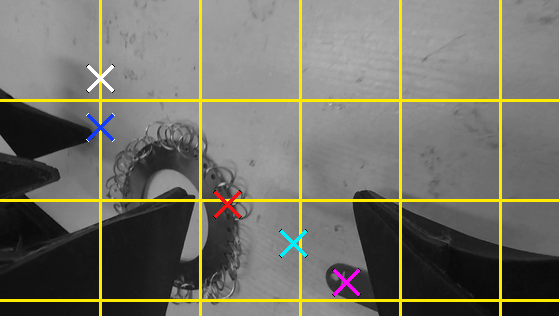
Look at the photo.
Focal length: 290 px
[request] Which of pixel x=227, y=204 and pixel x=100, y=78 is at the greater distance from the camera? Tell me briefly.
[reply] Looks like pixel x=100, y=78.
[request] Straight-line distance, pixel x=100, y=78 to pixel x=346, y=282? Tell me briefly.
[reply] About 304mm, straight-line.
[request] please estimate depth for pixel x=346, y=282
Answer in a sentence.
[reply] Pixel x=346, y=282 sits about 190mm away.
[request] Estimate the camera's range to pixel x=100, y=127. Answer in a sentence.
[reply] It's roughly 308mm from the lens.
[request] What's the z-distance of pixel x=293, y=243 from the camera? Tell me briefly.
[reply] Roughly 209mm from the viewpoint.
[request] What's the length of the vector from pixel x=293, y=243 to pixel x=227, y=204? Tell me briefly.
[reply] Roughly 62mm.
